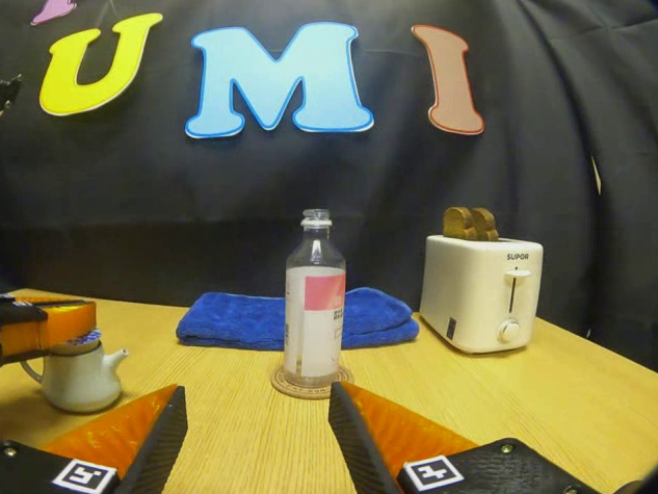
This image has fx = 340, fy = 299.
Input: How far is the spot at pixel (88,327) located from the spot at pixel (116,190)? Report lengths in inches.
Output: 17.5 in
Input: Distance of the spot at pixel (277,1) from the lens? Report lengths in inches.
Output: 21.8 in
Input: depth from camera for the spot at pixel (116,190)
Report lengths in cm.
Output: 53.9 cm
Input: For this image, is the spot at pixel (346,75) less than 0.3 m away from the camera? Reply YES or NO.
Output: NO
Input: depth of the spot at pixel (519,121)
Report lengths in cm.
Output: 64.8 cm
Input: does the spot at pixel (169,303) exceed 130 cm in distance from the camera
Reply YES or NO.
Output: NO
